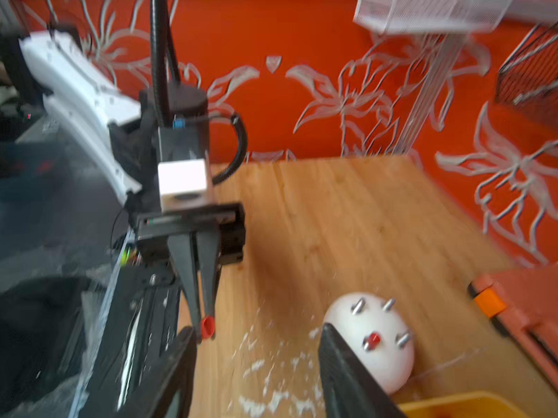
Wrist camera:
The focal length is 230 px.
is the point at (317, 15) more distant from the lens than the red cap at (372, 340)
Yes.
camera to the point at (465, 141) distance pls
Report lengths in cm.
68.8 centimetres.
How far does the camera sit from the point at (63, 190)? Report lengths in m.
0.573 metres.
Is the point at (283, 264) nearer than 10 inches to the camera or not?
No.
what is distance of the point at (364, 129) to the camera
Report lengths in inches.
31.9 inches.
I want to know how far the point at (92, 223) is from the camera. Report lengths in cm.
51.2 centimetres.
